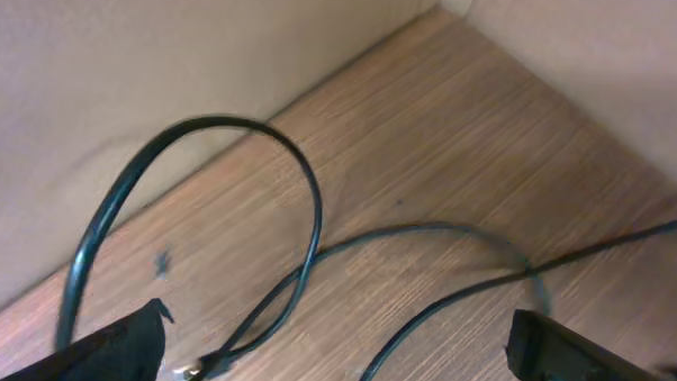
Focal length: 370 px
1. Quick one: depth of point [30, 10]?
A: 6.9 cm
B: 3.2 cm
C: 1.5 cm
D: 15.1 cm
D
2. What's the camera's distance to point [261, 105]?
A: 29.9 cm
B: 6.5 cm
C: 14.0 cm
A
3. distance camera point [588, 293]
A: 12.8 cm
B: 27.2 cm
B
4. distance camera point [333, 283]
A: 27.3 cm
B: 45.9 cm
C: 77.4 cm
A
5. Can you tell how far point [181, 237] is from the camera?
A: 45.2 cm
B: 28.5 cm
B
6. Is point [261, 34] at less than 60 cm from the camera?
A: No
B: Yes
B
7. At what distance from the camera does point [506, 380] appear?
A: 10.6 cm
B: 16.3 cm
C: 24.9 cm
D: 38.2 cm
C
8. Kindly provide the distance between point [261, 105] and point [333, 283].
A: 15.4 cm
B: 7.4 cm
A
